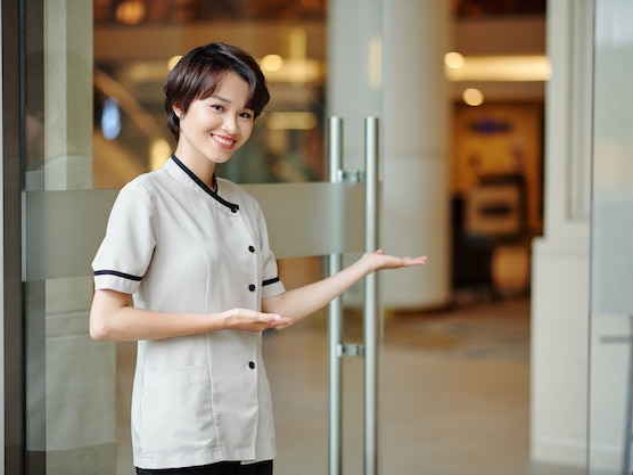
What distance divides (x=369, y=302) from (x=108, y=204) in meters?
1.02

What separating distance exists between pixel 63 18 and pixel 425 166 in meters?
8.71

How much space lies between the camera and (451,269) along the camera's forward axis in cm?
1323

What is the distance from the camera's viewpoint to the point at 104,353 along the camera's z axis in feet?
9.81

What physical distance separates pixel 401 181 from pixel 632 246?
8338 millimetres

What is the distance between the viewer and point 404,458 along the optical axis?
18.0 feet

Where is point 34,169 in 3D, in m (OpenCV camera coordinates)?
(-0.71, -0.17, 2.85)

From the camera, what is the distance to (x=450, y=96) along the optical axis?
12.0 metres

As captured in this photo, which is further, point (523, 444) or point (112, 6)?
point (523, 444)

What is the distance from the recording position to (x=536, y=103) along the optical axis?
22.4 metres

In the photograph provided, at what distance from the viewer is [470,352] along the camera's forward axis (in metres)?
9.01

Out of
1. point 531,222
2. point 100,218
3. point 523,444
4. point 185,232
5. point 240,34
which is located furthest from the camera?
point 531,222

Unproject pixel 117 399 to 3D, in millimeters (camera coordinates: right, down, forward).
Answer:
(-532, 433, 3006)

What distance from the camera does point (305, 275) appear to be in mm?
3399

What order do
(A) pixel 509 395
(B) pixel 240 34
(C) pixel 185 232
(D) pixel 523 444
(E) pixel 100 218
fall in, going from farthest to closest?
(A) pixel 509 395 > (D) pixel 523 444 > (B) pixel 240 34 > (E) pixel 100 218 > (C) pixel 185 232

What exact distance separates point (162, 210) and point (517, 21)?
13.3 m

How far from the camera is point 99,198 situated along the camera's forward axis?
112 inches

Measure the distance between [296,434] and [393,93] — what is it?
824 centimetres

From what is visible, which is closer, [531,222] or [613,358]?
[613,358]

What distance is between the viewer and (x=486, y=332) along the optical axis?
10268 mm

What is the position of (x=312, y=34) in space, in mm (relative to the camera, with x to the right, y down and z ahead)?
(-14, -713, 3936)

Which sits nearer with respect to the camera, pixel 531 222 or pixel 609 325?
pixel 609 325

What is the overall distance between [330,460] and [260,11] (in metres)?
2.24
